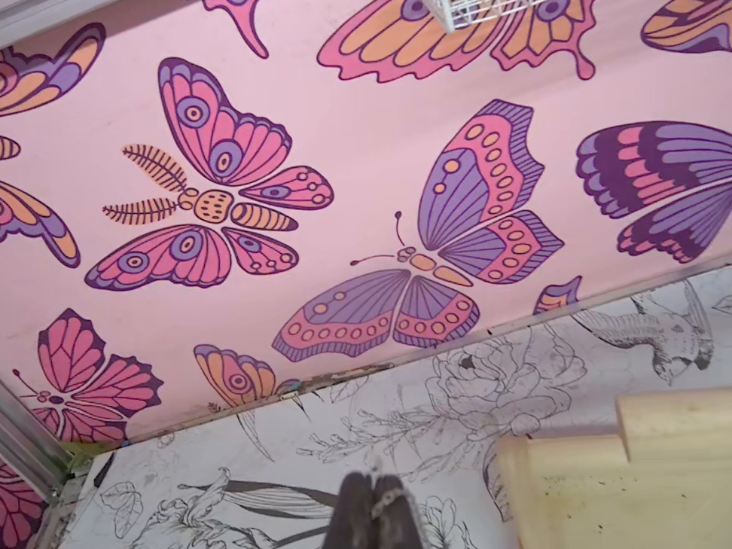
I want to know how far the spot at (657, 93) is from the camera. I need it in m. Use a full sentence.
The estimated depth of the spot at (657, 93) from the camera is 0.414 meters.

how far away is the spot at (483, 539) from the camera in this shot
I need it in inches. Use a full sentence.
The distance between the lens and the spot at (483, 539) is 15.1 inches.

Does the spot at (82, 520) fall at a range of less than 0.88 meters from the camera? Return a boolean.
True

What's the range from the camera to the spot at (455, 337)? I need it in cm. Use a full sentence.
The spot at (455, 337) sits 54.9 centimeters from the camera.

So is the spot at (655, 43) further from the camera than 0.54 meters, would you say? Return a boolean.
False

